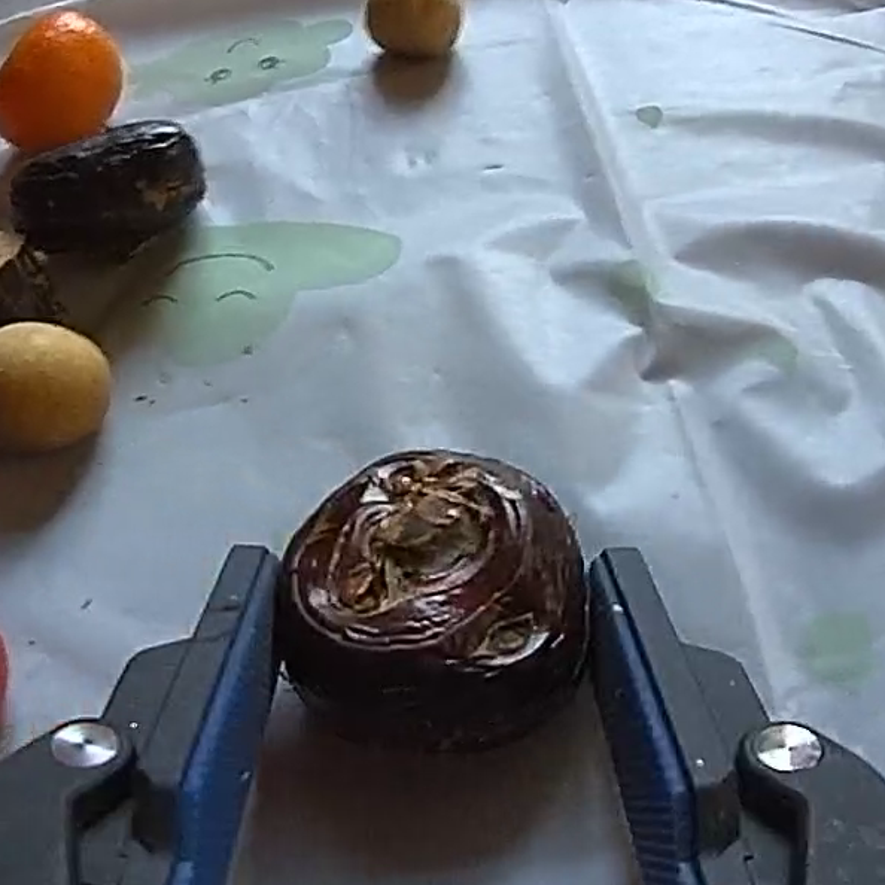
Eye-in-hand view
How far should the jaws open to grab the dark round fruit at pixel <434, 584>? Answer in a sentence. The dark round fruit at pixel <434, 584> measures 3.8 cm across.
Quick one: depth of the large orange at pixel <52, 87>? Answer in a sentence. Seen from the camera, the large orange at pixel <52, 87> lies at a depth of 22.2 cm.
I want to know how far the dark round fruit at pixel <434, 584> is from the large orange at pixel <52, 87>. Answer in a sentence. A string stretched from the dark round fruit at pixel <434, 584> to the large orange at pixel <52, 87> would measure 17.9 cm.
